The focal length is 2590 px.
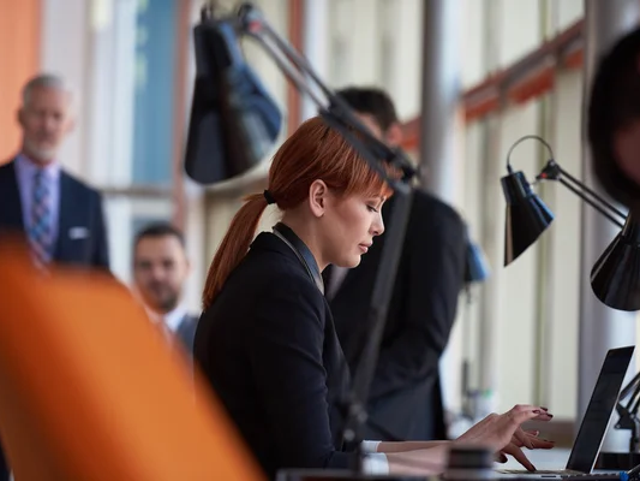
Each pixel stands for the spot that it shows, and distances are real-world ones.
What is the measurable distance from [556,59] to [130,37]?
14890 millimetres

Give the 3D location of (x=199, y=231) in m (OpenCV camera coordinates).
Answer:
(-1.20, -0.09, 25.86)

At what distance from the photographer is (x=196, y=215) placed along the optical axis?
25756mm

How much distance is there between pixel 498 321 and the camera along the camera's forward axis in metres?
13.2

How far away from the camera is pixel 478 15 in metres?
13.9

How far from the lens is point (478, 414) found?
9.65m

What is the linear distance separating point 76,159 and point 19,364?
69.1 ft

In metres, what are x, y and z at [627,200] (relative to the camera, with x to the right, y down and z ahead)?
(0.39, -0.05, 3.26)

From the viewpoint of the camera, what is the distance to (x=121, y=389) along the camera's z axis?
2.45 m

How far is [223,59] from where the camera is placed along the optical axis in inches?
145

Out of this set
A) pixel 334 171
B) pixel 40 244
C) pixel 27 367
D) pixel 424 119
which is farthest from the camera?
pixel 424 119

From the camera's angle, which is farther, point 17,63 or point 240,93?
point 17,63

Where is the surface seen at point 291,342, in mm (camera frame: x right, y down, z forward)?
(-46, 161, 4120)

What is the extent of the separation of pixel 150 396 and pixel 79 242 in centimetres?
671

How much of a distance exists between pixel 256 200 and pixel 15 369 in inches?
92.1

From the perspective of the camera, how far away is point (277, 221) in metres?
4.83

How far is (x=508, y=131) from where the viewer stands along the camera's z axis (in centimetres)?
1315

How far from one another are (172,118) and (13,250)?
23.2 metres

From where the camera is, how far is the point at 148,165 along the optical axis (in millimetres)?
25828

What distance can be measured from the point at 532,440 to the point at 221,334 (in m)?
0.63

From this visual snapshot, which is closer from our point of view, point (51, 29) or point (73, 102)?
point (73, 102)

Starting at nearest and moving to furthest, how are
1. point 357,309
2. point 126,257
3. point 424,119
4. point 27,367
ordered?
point 27,367 → point 357,309 → point 424,119 → point 126,257

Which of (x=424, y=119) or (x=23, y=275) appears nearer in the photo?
(x=23, y=275)
